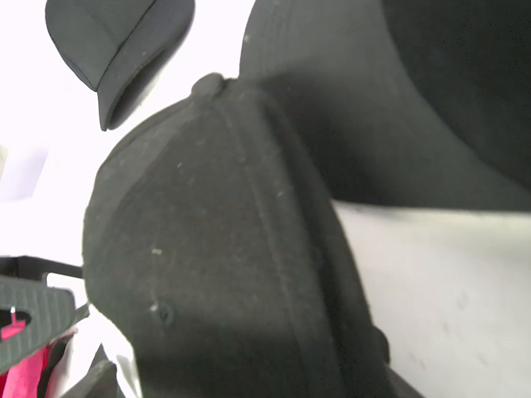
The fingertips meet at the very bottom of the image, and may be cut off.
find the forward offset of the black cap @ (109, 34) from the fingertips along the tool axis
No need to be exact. 28cm
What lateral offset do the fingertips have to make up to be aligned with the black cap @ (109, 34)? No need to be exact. Left: 14cm
